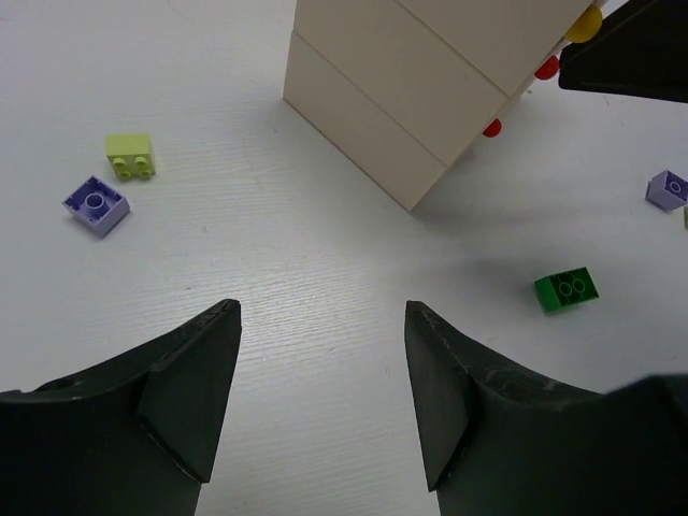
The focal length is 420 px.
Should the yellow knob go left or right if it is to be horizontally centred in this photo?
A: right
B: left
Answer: B
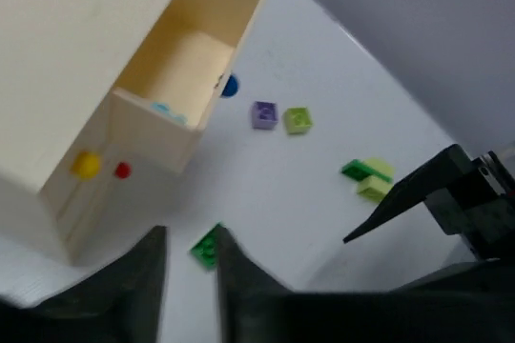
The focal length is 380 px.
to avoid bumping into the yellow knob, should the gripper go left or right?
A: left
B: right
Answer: B
